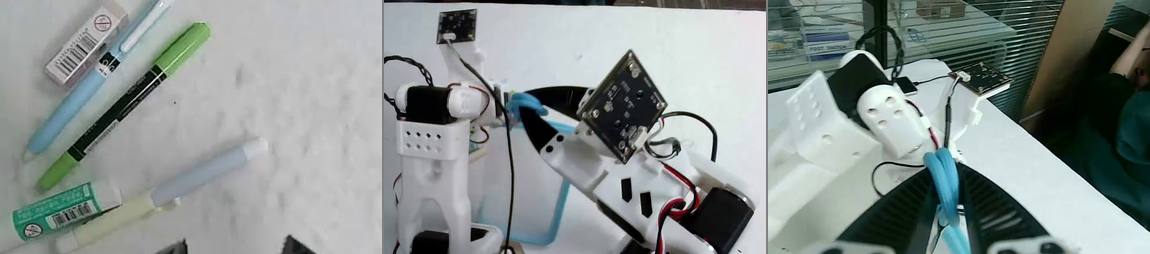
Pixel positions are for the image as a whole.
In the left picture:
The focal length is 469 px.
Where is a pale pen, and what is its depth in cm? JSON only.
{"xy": [164, 193], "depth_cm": 29.1}
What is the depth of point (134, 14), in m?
0.30
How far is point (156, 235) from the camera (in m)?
0.29
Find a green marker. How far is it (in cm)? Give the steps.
Location: (129, 105)
Opposite edges: (41, 189), (206, 24)
Size in pixels = √((206 - 41)² + (189 - 24)²) = 233 px
Physical size ≈ 14.3 cm
Depth = focal length · physical size / size in pixels = 469 · 14.3 / 233 = 28.8 cm
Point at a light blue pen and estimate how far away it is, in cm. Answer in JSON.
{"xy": [102, 66], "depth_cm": 28.9}
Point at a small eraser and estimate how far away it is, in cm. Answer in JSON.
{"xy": [88, 45], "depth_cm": 28.4}
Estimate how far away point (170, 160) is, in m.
0.30
